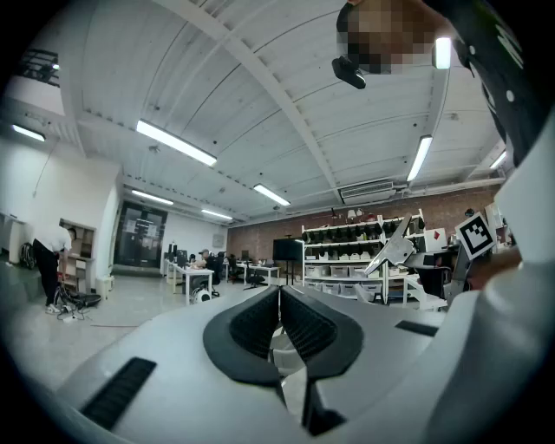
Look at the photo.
**Question:** How far is the point at (245, 230) away from the point at (197, 220)? Give it in m.
**Answer:** 2.25

**Question:** The point at (388, 187) is how far from the camera? Give it in m.
**Answer:** 2.50

**Question:** depth of the point at (320, 130)
Give it in m.
**Answer:** 1.64

**Question:** How far does the camera sit from the point at (197, 220)? Give it in m.
**Answer:** 5.31

**Question:** Estimate the camera's range to the point at (245, 230). Give it in m.
**Answer:** 5.72

**Question:** whats closer to the camera the point at (318, 221) or the point at (270, 234)
**Answer:** point at (318, 221)

**Question:** What's the z-distance of the point at (364, 152) from the camera? Give it in m.
**Answer:** 1.94

